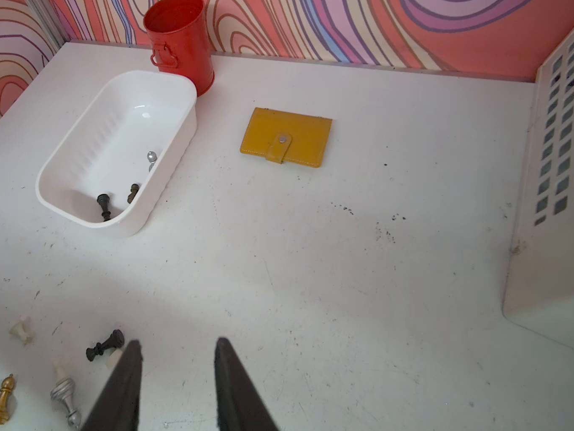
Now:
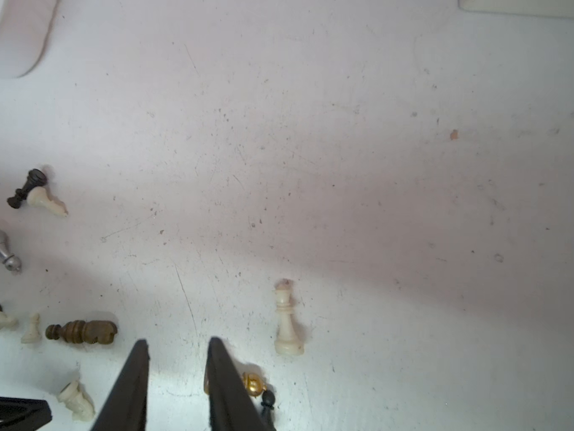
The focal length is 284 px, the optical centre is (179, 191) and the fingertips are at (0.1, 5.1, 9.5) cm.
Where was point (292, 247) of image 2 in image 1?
out of view
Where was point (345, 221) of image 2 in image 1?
out of view
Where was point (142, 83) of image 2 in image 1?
[224, 281]
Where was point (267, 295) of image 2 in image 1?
out of view
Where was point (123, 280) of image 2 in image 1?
out of view
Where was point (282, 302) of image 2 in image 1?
out of view
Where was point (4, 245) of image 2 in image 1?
[71, 397]
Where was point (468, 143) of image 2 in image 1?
out of view
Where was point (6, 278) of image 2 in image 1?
out of view
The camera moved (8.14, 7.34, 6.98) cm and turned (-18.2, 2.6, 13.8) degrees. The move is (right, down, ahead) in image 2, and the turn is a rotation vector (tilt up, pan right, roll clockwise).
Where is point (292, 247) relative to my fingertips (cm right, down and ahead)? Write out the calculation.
Match in image 1: out of view, so can't triangulate
Depth by eye ≈ 21.2 cm
Right of the camera ≈ 8.5 cm
Down from the camera ≈ 3.9 cm
From the fingertips = (right, down, depth) − fingertips = (8.5, 3.9, 21.2) − (0.1, 5.1, 9.5) = (8.4, -1.2, 11.7) cm
Is that point where the fingertips would close? no
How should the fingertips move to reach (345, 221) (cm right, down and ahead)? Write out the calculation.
Match in image 1: out of view, so can't triangulate
Depth by eye ≈ 20.5 cm
Right of the camera = (x − centre x) × depth / focal length = (345 − 179) × 20.5 / 284 = 12.0 cm
Down from the camera = (y − centre y) × depth / focal length = (221 − 191) × 20.5 / 284 = 2.2 cm
From the fingertips = (right, down, depth) − fingertips = (12.0, 2.2, 20.5) − (0.1, 5.1, 9.5) = (11.9, -2.9, 11.0) cm
Is that point where the fingertips would close? no
